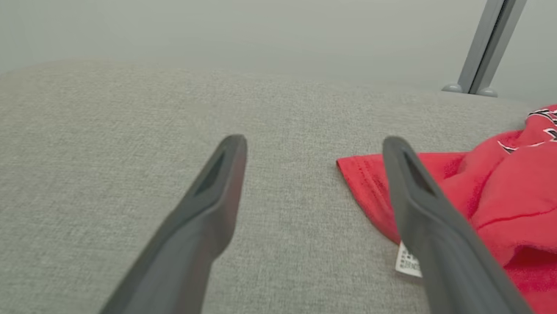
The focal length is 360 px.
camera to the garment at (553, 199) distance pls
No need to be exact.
16 centimetres

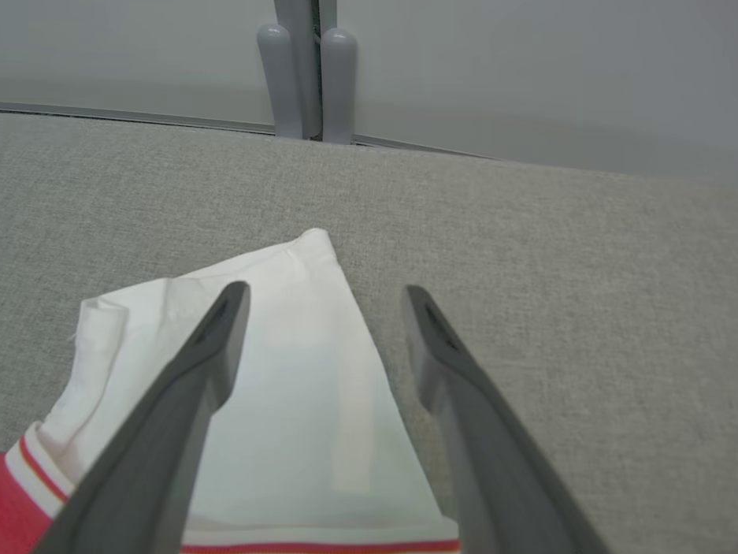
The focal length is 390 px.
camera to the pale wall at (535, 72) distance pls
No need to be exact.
42 centimetres

